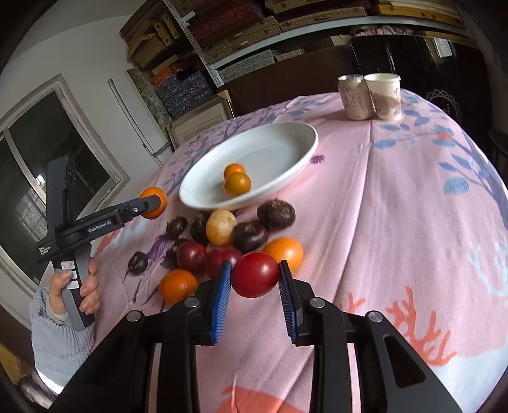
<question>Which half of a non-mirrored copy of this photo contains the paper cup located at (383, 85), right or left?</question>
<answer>Right.</answer>
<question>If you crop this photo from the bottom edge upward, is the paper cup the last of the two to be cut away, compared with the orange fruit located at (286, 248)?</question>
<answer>Yes.</answer>
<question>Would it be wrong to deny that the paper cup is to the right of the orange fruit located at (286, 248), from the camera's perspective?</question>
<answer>Yes.</answer>
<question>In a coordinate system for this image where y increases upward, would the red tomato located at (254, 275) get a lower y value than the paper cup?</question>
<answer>Yes.</answer>
